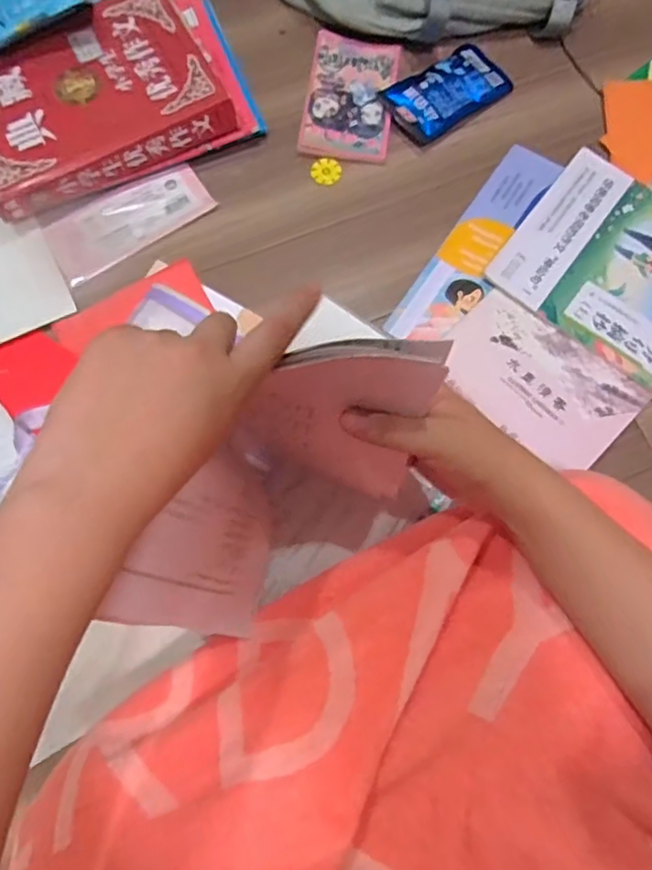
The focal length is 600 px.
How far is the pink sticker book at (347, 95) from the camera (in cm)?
64.3
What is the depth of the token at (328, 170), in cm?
62.8
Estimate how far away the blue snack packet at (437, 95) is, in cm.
64.3
